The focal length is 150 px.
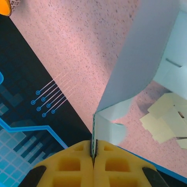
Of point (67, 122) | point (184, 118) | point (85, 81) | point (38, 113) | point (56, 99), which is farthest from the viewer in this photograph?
point (67, 122)

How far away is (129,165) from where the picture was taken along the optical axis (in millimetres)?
67

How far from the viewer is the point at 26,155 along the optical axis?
2.005ft

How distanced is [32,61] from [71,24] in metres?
0.307

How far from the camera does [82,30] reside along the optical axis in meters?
0.332

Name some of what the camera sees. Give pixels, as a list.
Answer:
- paper box [142, 58]

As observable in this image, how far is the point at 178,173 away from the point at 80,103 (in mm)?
422

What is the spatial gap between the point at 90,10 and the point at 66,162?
282mm

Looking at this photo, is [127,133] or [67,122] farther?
[67,122]

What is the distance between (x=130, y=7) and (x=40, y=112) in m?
0.530

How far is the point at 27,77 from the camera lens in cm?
57.9

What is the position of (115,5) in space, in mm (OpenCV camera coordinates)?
(36, -142, 244)

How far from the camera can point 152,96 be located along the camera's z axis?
0.331m

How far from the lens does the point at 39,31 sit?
452 millimetres

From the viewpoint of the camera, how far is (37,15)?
40.1 centimetres

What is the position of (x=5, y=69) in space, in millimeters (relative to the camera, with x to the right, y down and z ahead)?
(-310, -86, 527)

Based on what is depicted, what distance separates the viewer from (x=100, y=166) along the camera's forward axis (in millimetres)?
62

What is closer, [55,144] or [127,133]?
[127,133]
